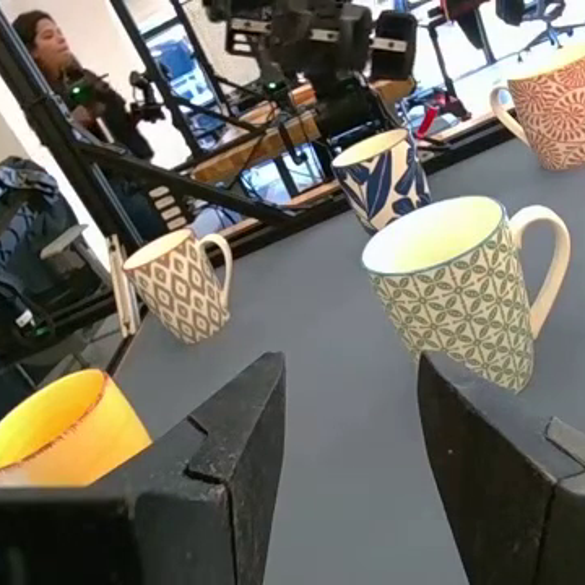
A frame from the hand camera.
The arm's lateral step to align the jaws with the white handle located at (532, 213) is 11 centimeters to the right.
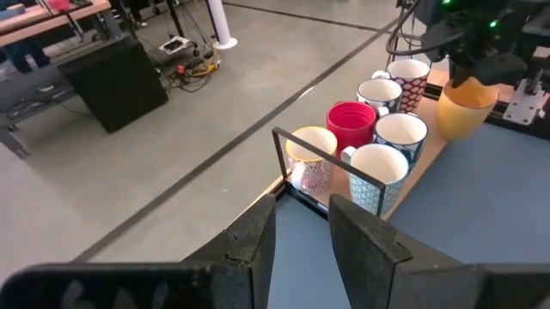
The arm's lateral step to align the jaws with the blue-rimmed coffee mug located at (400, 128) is 19 centimeters to the right.
